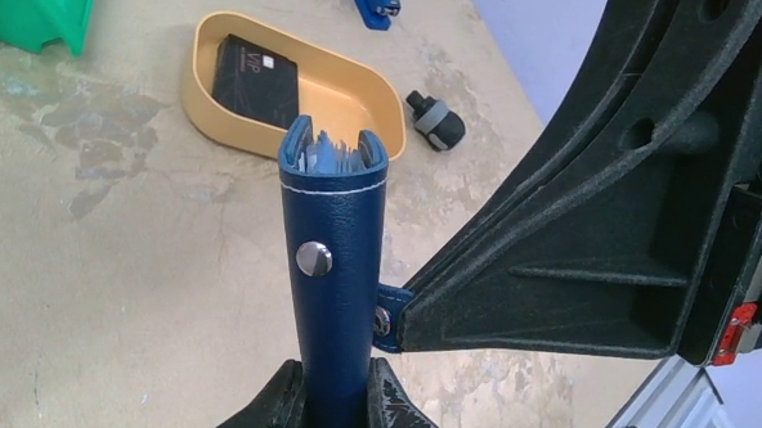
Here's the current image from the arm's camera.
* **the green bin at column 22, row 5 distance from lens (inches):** 13.1
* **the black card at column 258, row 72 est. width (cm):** 6.7
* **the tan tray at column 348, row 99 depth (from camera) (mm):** 520
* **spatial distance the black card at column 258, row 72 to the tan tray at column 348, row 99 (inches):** 4.1
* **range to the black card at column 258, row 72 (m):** 0.443
